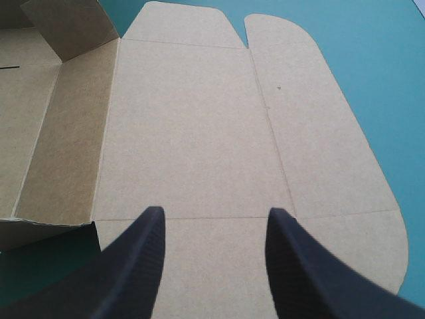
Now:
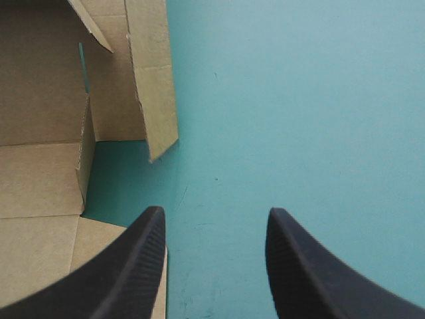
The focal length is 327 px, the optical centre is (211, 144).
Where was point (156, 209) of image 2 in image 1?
on the gripper
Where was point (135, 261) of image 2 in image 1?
on the gripper
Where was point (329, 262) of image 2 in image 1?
on the gripper
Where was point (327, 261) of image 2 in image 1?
on the gripper
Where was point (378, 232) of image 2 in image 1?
[361, 162]
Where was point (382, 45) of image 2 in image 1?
[355, 16]
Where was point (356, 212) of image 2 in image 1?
[339, 146]
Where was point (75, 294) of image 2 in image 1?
on the gripper
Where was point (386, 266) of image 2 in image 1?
[370, 189]
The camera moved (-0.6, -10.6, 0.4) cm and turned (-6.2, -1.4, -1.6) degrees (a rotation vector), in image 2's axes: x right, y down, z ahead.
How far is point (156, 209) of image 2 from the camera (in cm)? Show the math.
Match in image 1: it moves with the camera, so can't triangulate
Depth ≈ 11.5 cm
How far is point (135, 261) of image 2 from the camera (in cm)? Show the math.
Match in image 1: it moves with the camera, so can't triangulate
Depth ≈ 8.2 cm
